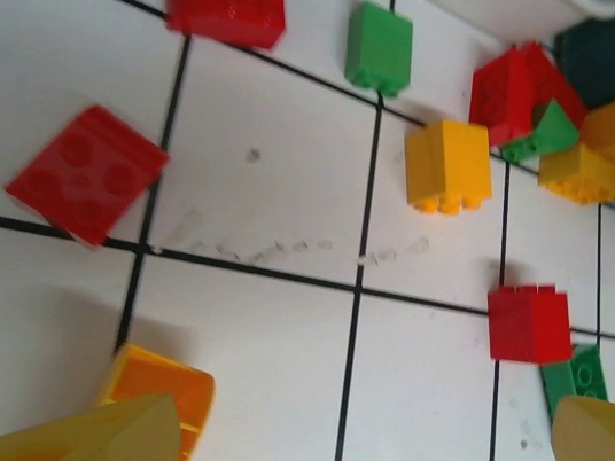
### Relative to the yellow brick located at column 446, row 153, is steering to the right a move away from or toward it?
Toward.

### If a spotlight crossed the photo starting at the left edge, would it light the yellow brick located at column 446, row 153 before or after lighting the centre?
After.

### Were the photo reflected across its horizontal midline, where would the white plastic tub located at column 518, row 8 end up, left or right?
Right.

### Scanning upward from the bottom edge of the image, which of the yellow brick located at column 446, row 153 or the green brick located at column 380, row 34 do you hit first?
The yellow brick.

